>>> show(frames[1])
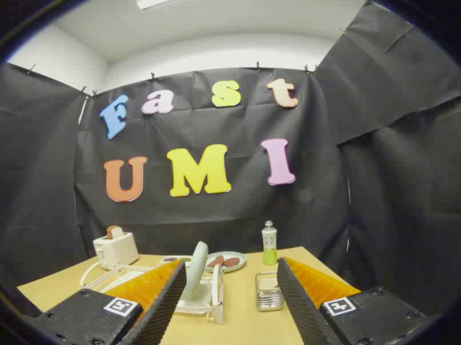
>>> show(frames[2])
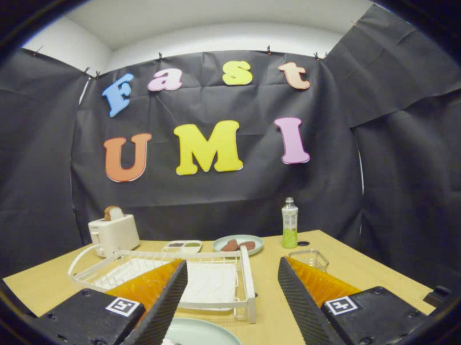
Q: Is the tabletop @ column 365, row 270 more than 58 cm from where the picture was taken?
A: no
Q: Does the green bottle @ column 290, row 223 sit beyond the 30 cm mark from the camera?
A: yes
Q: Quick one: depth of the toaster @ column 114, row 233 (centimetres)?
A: Close to 56.6 cm.
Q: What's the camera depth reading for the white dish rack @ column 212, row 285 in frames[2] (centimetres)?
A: Around 36.8 cm.
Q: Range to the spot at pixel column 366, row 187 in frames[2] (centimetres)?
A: The camera is 85.0 cm from the spot at pixel column 366, row 187 in frames[2].
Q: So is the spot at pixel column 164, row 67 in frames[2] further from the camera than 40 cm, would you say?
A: yes
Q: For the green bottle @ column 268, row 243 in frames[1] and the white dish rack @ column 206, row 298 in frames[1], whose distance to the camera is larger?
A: The farther one is the green bottle.
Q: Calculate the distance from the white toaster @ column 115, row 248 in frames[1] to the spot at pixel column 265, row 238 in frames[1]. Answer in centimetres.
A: They're about 66.6 cm apart.
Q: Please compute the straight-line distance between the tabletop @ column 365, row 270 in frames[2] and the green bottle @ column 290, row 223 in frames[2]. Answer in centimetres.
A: Around 34.0 cm.
